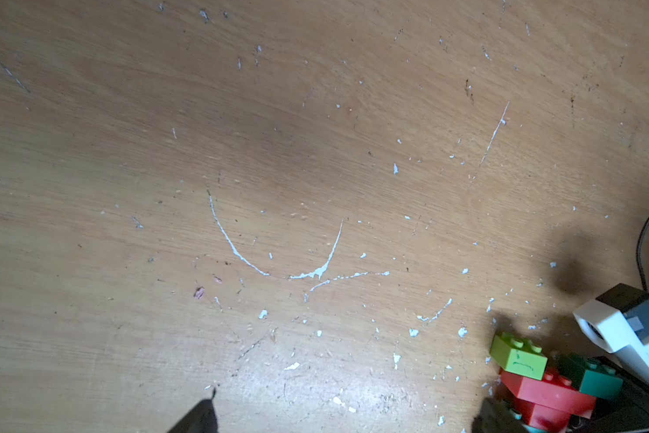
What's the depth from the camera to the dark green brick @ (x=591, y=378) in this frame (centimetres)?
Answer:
26.0 cm
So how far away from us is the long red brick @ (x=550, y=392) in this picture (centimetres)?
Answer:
25.9 cm
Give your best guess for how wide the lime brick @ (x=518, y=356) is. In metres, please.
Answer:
0.030 m
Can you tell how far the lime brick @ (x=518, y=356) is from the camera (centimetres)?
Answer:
25.5 cm
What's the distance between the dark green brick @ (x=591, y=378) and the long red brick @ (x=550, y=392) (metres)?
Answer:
0.038 m
